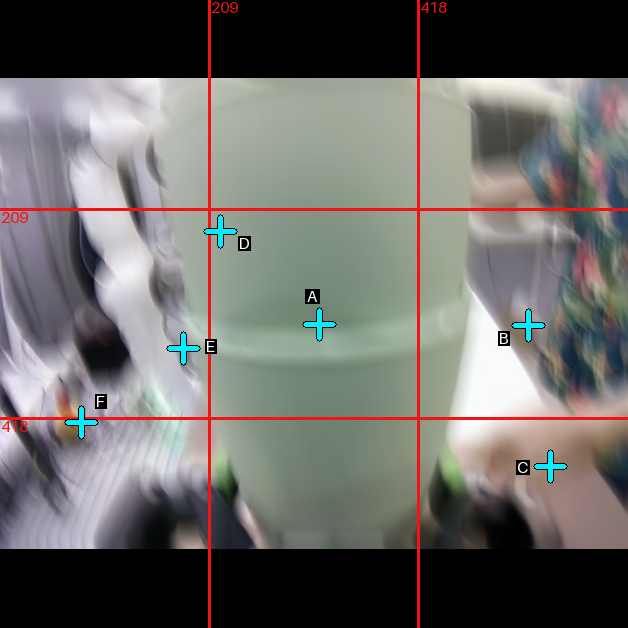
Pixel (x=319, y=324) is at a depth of 6.5 cm.
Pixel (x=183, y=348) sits 247.5 cm from the camera.
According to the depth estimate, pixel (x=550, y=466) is 21.8 cm from the camera.
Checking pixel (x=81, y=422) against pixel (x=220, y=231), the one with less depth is pixel (x=220, y=231).
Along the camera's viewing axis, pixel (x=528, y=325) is 211.3 cm out.
